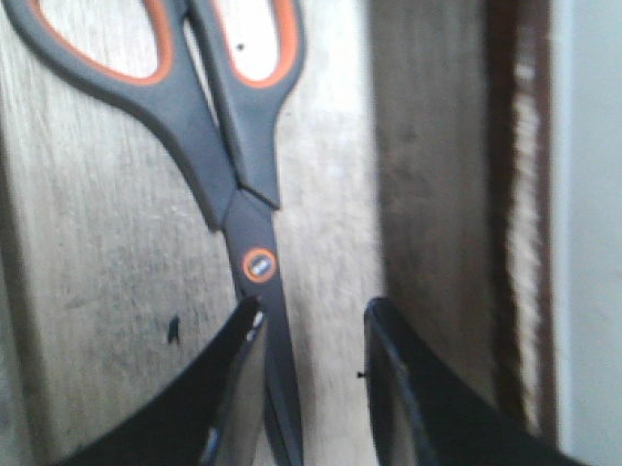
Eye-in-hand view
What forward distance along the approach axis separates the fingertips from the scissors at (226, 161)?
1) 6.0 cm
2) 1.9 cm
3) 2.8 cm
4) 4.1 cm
1

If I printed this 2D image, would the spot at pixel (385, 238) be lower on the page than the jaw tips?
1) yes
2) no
2

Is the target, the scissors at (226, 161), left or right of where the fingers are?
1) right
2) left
2

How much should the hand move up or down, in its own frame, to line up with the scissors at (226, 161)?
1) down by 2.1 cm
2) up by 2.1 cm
2

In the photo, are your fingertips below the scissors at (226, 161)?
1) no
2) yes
2

